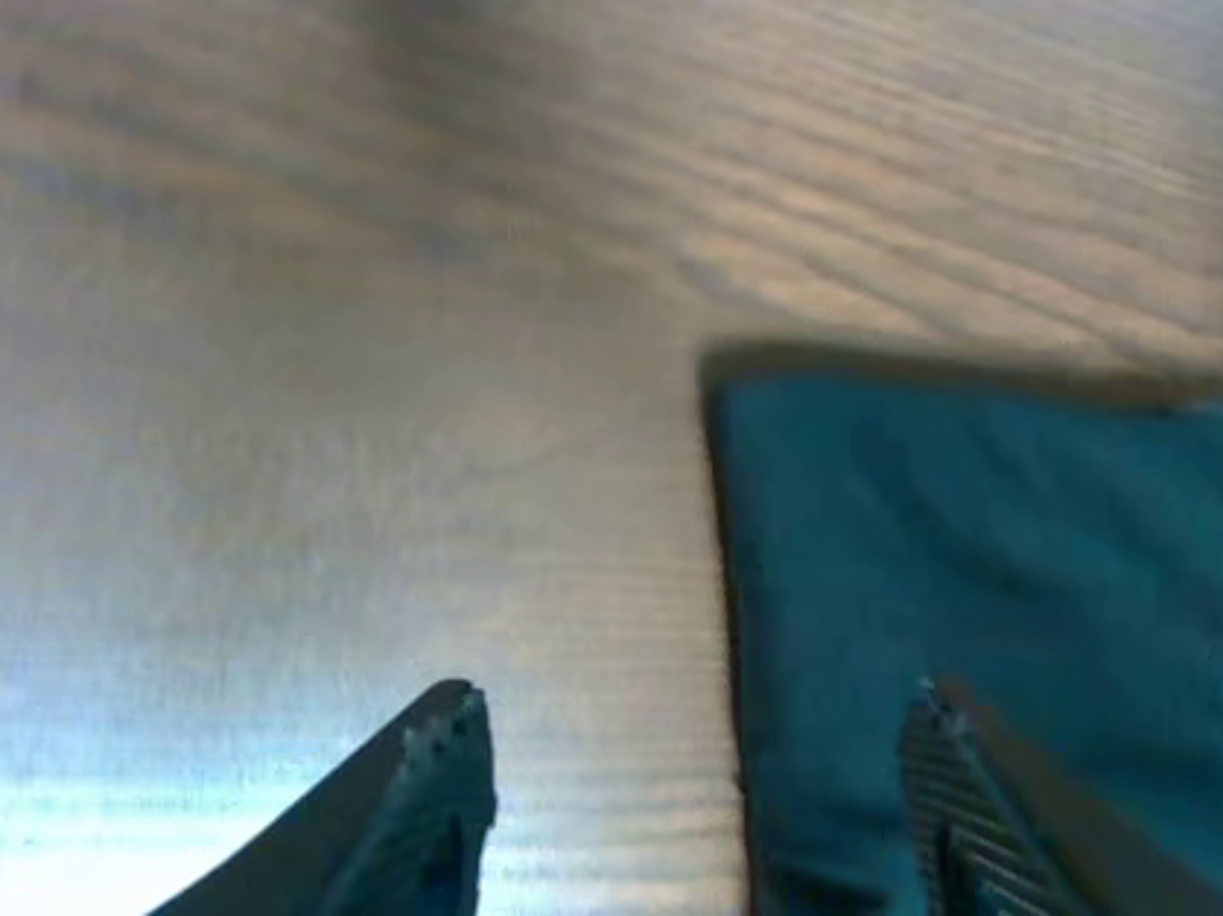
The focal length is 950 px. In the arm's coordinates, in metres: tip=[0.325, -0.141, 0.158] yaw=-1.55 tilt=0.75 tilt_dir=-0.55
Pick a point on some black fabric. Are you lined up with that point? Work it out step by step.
Black fabric: at (990, 538)
Where the gripper would land if lowered straight down: (403, 608)
Gap right in the picture ~ 0.188 m
Gap up in the picture ~ 0.020 m
Picture right, in the arm's axes = (cos(yaw), sin(yaw)) = (cos(-1.55), sin(-1.55)) = (0.021, -1.000)
Picture up, in the arm's axes = (-sin(yaw), cos(yaw)) = (1.000, 0.021)
Move = gap right * picture right + gap up * picture up = 0.188 * (0.021, -1.000) + 0.020 * (1.000, 0.021) = (0.024, -0.188) m
New position = tip + move = (0.325, -0.141) + (0.024, -0.188) = (0.349, -0.329) m
Length of the move = sqrt(0.024**2 + (-0.188)**2) = 0.190 m
Lined up (within 0.02 m)? 0.190 >= 0.02, so no
